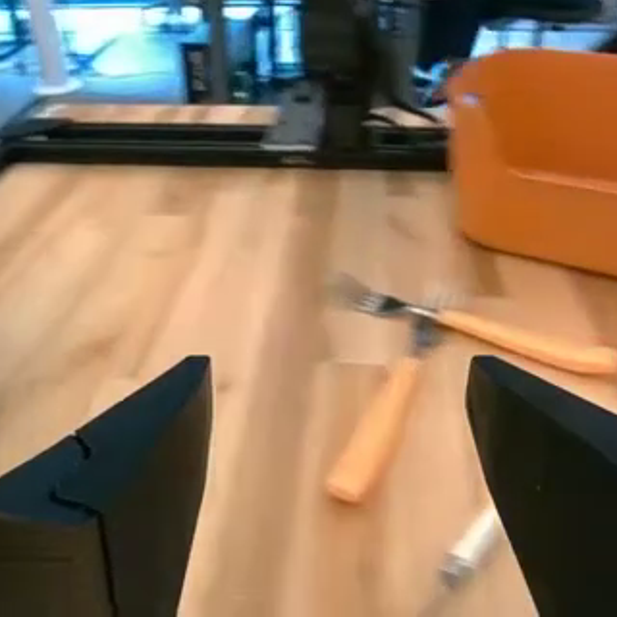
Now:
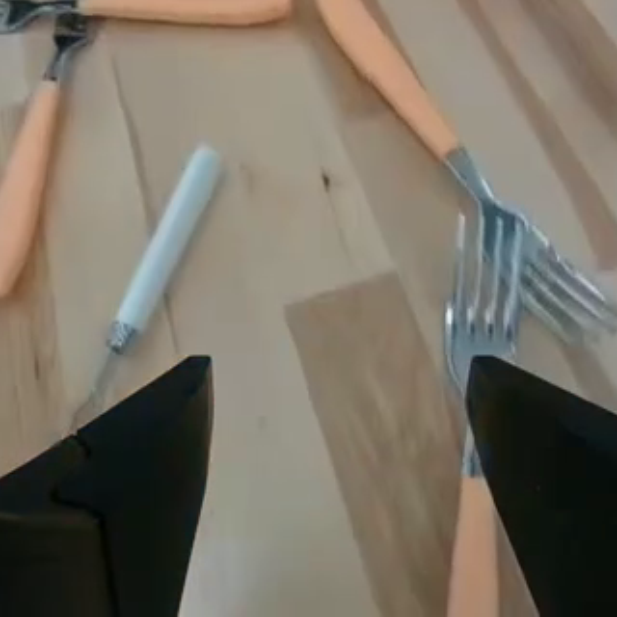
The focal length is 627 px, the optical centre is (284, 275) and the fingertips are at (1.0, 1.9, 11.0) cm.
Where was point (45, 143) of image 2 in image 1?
[404, 399]
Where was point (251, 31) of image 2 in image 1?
[574, 376]
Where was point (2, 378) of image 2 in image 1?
[338, 569]
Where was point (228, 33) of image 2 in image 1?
[554, 371]
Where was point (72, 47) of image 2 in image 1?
[427, 341]
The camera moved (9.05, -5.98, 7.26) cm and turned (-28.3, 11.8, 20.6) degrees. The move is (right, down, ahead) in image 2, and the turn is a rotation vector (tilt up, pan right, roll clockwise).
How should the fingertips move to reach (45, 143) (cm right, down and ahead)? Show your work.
Same point in image 1: (404, 399)
Lens distortion: small
Without the rotation = (404, 399) rotated by (28.3, -11.8, -20.6) degrees = (255, 60)
Parallax in x = 255 - 45 = 210 px
Pixels from centre = 255 - 284 = -29 px
Depth = (focal length * move right - pixels from centre * move ahead) / parallax = (627 * 9.05 - (-29) * 7.26) / 210 = (5674.35 - (-210.54)) / 210 = 5884.89 / 210 = 28.0 cm
Right of the camera = (x - centre x) * depth / focal length = (45 - 284) * 28.0 / 627 = -10.7 cm
Down from the camera = (y - centre y) * depth / focal length = (143 - 275) * 28.0 / 627 = -5.9 cm
From the fingertips = (right, down, depth) - fingertips = (-10.7, -5.9, 28.0) - (1.0, 1.9, 11.0) = (-11.7, -7.8, 17.0) cm
Between the fingers? no
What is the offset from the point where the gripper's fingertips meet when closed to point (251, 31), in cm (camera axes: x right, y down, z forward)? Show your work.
Same point in image 1: (574, 376)
Lens distortion: small
Without the rotation = (574, 376) rotated by (28.3, -11.8, -20.6) degrees = (406, -23)
Parallax in x = 406 - 251 = 155 px
Pixels from centre = 406 - 284 = 122 px
Depth = (focal length * move right - pixels from centre * move ahead) / parallax = (627 * 9.05 - 122 * 7.26) / 155 = (5674.35 - 885.72) / 155 = 4788.63 / 155 = 30.9 cm
Right of the camera = (x - centre x) * depth / focal length = (251 - 284) * 30.9 / 627 = -1.6 cm
Down from the camera = (y - centre y) * depth / focal length = (31 - 275) * 30.9 / 627 = -12.0 cm
From the fingertips = (right, down, depth) - fingertips = (-1.6, -12.0, 30.9) - (1.0, 1.9, 11.0) = (-2.6, -13.9, 19.9) cm
Between the fingers? no
